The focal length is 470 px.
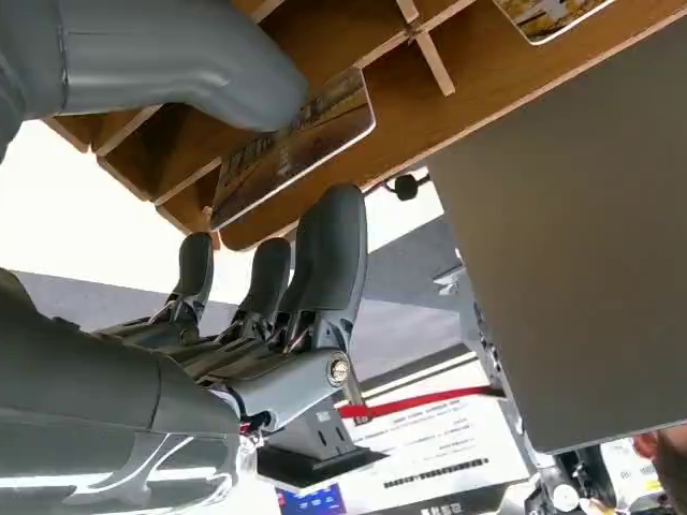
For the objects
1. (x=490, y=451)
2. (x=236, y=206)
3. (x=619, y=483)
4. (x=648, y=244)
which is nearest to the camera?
(x=236, y=206)

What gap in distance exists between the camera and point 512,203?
11.49 inches

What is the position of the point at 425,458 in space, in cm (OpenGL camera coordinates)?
(106.4, -264.6, -616.7)

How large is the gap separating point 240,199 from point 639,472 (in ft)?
6.552

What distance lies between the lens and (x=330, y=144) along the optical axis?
11.6 cm

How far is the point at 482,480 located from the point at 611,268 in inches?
251.78

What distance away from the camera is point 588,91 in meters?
0.294

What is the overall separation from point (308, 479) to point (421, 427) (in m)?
5.483

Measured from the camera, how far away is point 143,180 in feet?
0.507

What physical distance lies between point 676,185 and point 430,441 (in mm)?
6532

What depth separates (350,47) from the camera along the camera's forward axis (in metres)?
0.135

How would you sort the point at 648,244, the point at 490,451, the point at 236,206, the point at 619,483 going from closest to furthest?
1. the point at 236,206
2. the point at 648,244
3. the point at 619,483
4. the point at 490,451

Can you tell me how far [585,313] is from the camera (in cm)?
24.5

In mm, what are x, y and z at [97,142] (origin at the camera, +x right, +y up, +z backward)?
(-77, 36, -138)

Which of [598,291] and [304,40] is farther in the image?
[598,291]

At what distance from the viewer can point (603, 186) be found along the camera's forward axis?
0.267m

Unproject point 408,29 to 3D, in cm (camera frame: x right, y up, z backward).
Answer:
(1.7, 6.1, -12.6)

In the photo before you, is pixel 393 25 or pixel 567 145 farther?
pixel 567 145

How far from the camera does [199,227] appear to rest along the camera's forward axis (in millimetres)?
175

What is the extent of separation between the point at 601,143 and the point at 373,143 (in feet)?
0.606

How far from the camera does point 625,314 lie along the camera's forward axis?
236 mm

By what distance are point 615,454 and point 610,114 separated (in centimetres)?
179.9

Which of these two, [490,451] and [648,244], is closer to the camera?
[648,244]
